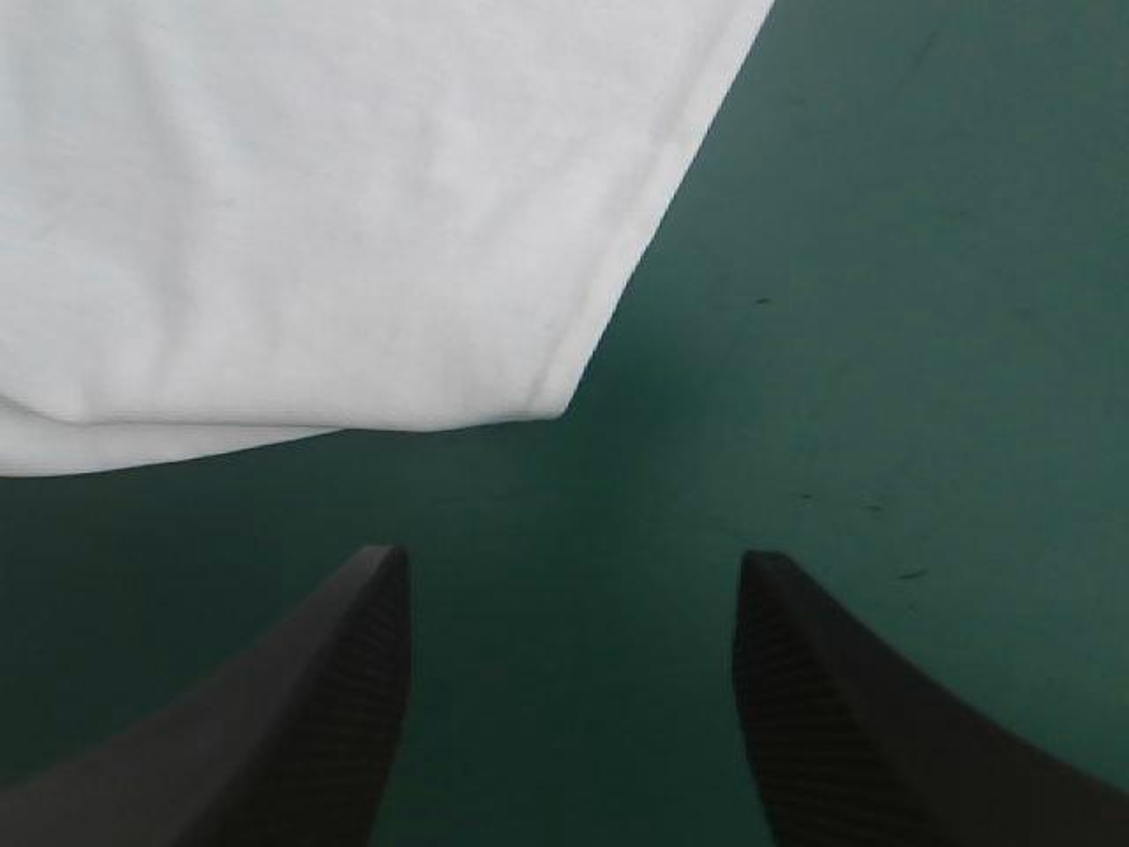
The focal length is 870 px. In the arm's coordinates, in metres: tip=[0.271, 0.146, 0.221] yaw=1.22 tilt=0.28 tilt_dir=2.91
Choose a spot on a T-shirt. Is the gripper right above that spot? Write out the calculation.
T-shirt: pixel (318, 194)
Spot straight below the gripper: (581, 457)
Offset right in the image ≈ -0.074 m
Offset up in the image ≈ 0.072 m
Image right, in the arm's axes = (cos(yaw), sin(yaw)) = (cos(1.22), sin(1.22)) = (0.344, 0.939)
Image up, in the arm's axes = (-sin(yaw), cos(yaw)) = (-0.939, 0.344)
Move = offset right · image right + offset up · image up = -0.074 · (0.344, 0.939) + 0.072 · (-0.939, 0.344) = (-0.093, -0.045) m
Target = tip + move = (0.271, 0.146) + (-0.093, -0.045) = (0.178, 0.101) m
Distance to move = √((-0.093)² + (-0.045)²) = 0.103 m
Lined up (within 0.02 m)? 0.103 ≥ 0.02, so no
